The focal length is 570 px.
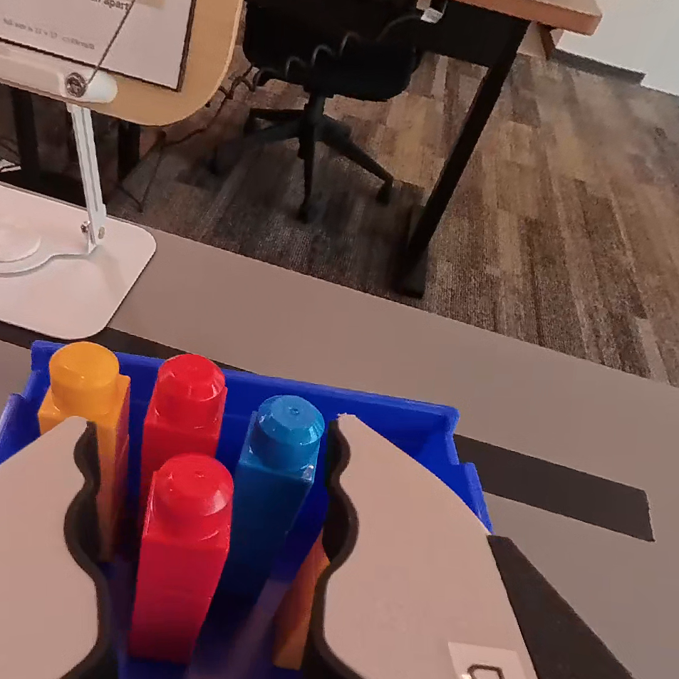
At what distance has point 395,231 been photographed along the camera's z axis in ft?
7.277

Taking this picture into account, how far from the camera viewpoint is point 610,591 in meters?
0.377

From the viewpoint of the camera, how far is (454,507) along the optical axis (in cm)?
10.1

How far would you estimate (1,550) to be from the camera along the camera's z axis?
0.240 feet

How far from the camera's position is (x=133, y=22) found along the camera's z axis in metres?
0.332

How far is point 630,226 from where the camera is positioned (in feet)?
9.042

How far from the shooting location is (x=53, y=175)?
5.716ft

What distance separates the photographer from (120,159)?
198.1cm

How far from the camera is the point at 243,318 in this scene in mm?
477
